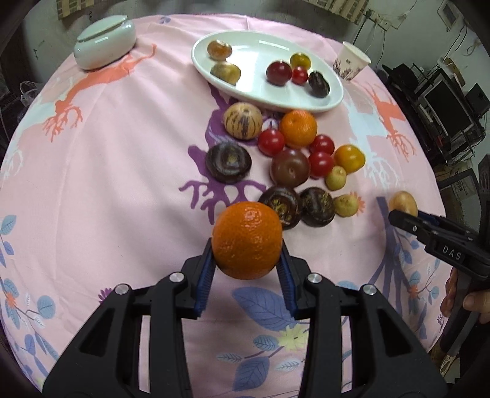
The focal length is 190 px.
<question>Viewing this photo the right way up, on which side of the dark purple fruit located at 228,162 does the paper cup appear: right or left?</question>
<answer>right</answer>
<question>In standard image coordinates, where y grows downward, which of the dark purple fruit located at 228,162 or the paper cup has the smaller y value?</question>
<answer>the paper cup</answer>
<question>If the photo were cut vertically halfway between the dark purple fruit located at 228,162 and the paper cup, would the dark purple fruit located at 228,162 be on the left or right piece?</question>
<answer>left</answer>
